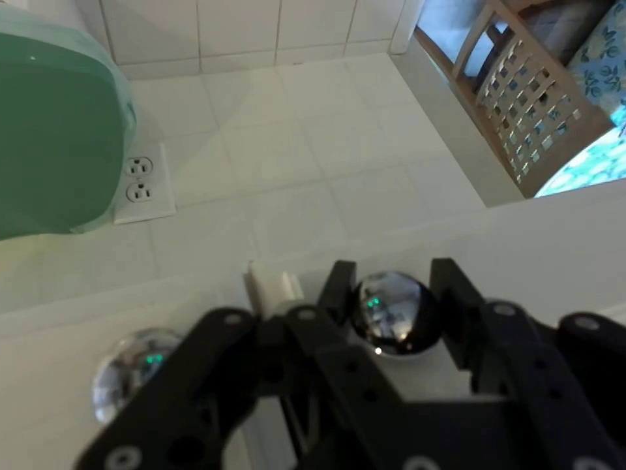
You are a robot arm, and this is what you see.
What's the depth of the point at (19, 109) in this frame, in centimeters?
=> About 37.5 cm from the camera.
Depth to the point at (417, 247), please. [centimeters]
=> 19.1 cm or so.
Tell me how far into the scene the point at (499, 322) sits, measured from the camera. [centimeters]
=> Somewhere near 12.6 cm.
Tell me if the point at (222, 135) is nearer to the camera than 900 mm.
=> Yes.
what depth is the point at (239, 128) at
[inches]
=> I'd estimate 24.2 in.
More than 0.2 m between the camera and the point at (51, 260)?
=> Yes.
